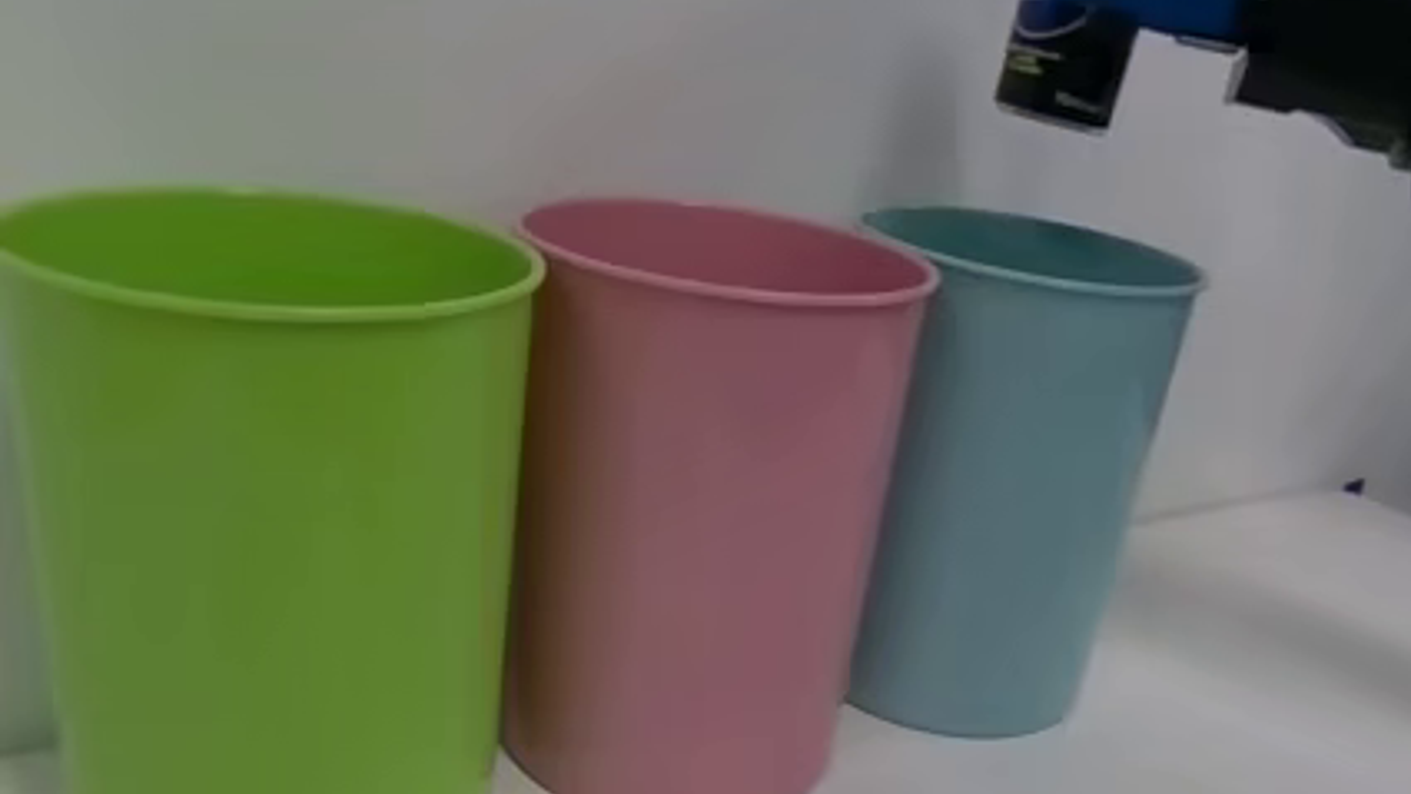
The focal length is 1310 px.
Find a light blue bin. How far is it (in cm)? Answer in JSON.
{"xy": [1037, 397], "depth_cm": 53.4}
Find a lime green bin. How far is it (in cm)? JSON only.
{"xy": [273, 513], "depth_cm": 36.4}
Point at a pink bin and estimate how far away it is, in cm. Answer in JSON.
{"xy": [705, 446], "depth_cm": 44.6}
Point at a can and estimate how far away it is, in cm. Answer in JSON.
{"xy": [1064, 64], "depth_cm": 50.1}
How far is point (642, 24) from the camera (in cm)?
55.6
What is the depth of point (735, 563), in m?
0.468
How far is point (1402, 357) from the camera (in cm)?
106.2
